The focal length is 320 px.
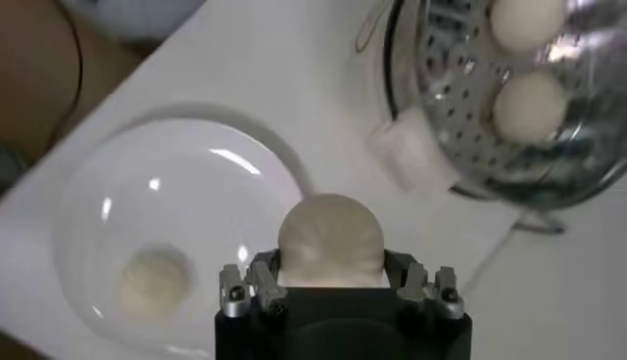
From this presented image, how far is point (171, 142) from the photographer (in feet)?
1.343

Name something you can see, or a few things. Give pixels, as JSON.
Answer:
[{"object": "cream-white steamed baozi", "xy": [330, 241]}]

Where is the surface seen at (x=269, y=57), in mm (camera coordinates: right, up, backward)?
(-65, 171, -440)

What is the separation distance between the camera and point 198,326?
457 mm

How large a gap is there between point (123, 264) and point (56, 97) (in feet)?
2.866

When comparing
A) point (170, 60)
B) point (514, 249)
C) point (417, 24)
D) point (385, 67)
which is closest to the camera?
point (417, 24)

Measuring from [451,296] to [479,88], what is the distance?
293mm

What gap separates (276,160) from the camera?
0.435m

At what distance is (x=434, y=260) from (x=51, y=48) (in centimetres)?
122.3

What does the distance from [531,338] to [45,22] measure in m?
1.453

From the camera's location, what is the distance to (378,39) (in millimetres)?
475

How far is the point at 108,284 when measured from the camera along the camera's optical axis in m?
0.419

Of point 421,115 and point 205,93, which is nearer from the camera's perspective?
point 421,115

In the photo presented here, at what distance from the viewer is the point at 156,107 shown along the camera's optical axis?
0.411 meters

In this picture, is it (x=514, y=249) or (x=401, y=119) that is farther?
(x=514, y=249)

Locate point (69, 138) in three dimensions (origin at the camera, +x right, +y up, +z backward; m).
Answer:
(-0.305, 0.053, -0.391)

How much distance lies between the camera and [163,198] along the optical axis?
0.424 metres

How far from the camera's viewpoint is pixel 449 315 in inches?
5.79
